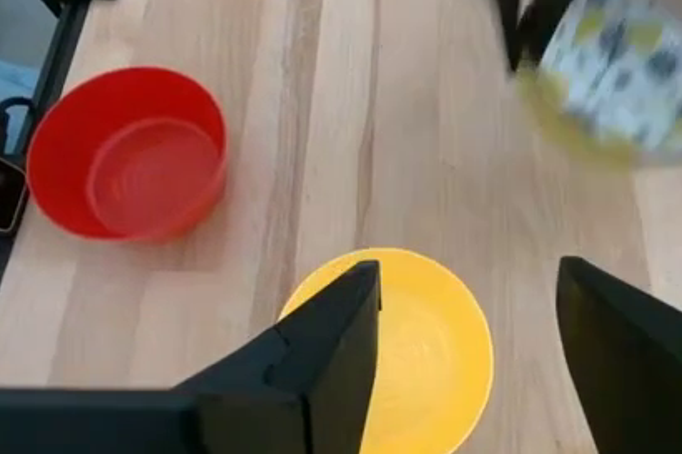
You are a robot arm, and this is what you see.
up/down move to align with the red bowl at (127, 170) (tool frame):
6.4cm down.
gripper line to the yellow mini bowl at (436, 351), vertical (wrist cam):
15.4cm down.
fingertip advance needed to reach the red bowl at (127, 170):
25.5cm.
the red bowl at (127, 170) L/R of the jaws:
Left.
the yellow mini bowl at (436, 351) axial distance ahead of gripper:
17.6cm.
